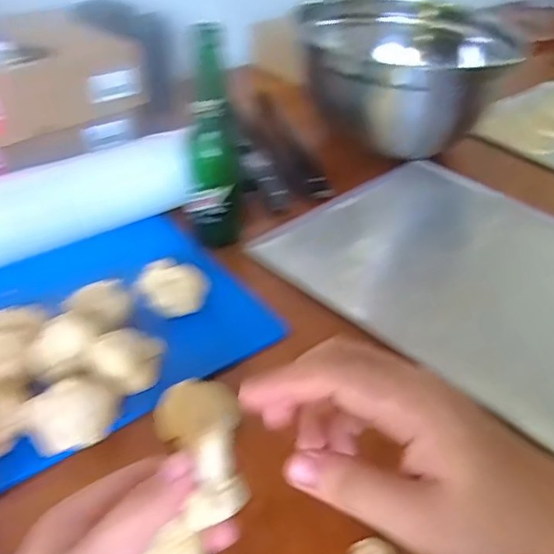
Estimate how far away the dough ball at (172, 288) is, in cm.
50.8
